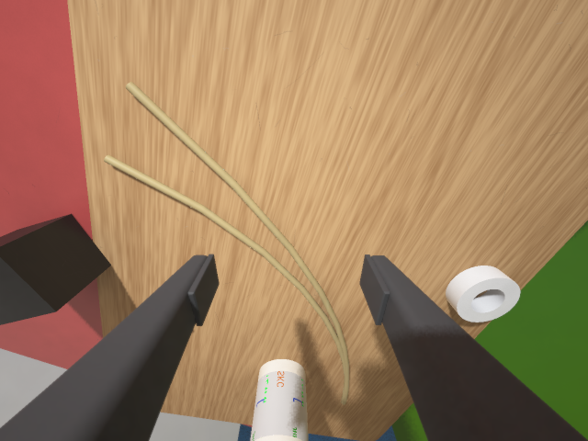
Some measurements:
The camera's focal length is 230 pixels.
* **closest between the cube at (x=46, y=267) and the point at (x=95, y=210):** the cube at (x=46, y=267)
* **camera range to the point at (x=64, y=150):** 182 mm
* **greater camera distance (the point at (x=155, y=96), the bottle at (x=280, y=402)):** the bottle at (x=280, y=402)
